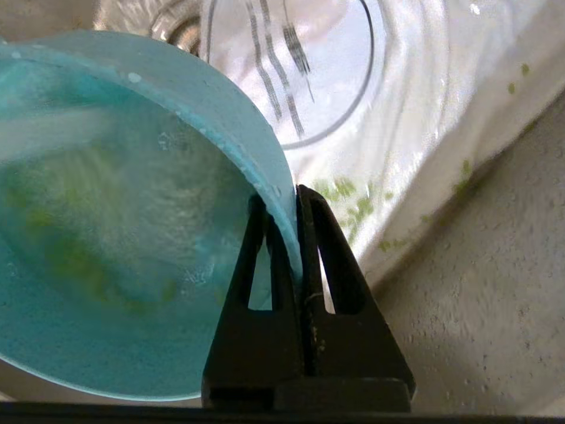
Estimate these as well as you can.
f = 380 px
Prompt: At which pixel can you see the white plastic bag, and how far away, in cm?
Response: (405, 118), 33.4 cm

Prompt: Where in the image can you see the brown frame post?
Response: I can't see the brown frame post here.

